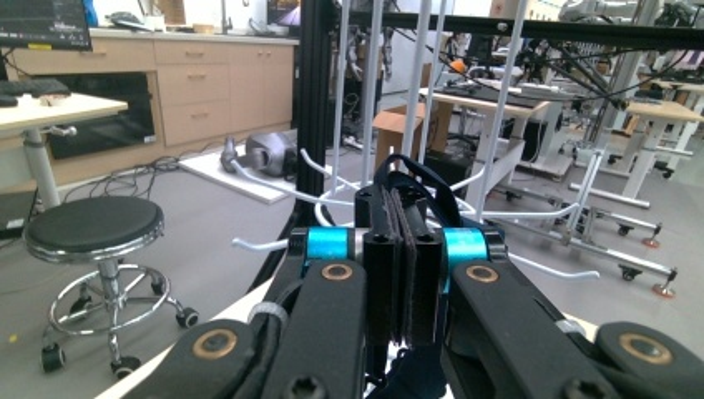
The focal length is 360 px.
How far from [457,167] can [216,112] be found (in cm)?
191.7

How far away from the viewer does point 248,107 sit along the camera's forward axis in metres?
3.078

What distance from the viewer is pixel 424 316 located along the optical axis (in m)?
0.085

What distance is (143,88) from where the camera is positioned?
2.335 m

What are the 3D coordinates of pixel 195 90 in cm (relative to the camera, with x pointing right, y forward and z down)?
(-115.4, 263.8, -80.0)

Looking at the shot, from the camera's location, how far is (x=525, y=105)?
66.18 inches

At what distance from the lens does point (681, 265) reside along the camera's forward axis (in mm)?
1873

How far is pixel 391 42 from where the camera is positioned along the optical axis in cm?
353.9

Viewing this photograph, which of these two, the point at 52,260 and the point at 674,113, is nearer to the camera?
the point at 52,260

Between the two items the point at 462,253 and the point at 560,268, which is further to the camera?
the point at 560,268

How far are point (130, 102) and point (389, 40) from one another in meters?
2.312

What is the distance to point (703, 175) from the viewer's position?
11.256 feet

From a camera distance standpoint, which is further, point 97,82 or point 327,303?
point 97,82

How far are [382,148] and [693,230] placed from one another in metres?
2.054

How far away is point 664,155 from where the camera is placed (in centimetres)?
355.3

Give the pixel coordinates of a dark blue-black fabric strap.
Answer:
(415, 178)

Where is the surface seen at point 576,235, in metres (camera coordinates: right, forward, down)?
(1.174, 1.872, 0.186)

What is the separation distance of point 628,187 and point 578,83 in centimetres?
164.3
